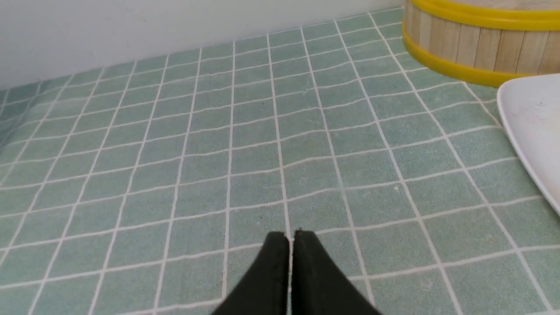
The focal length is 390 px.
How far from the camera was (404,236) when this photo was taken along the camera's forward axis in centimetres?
27.5

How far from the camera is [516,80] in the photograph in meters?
0.341

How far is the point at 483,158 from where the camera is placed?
315 mm

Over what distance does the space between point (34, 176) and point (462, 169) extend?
40.3 centimetres

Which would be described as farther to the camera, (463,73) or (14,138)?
(14,138)

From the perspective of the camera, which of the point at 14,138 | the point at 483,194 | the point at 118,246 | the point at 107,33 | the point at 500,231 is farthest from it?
the point at 107,33

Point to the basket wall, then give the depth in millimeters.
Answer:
(477, 44), 367 millimeters

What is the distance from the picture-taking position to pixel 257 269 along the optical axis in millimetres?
91

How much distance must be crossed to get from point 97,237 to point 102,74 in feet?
1.036

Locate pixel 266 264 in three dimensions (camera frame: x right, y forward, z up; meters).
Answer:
(-0.003, 0.093, -0.024)

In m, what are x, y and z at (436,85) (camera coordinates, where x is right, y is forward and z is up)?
(0.157, 0.400, 0.077)

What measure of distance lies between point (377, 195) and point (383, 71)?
188 millimetres

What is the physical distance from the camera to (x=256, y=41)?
556 millimetres

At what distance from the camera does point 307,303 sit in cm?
8.1

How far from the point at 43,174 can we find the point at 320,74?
313mm

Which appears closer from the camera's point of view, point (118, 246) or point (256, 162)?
point (118, 246)

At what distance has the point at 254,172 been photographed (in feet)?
1.153

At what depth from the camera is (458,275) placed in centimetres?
24.7
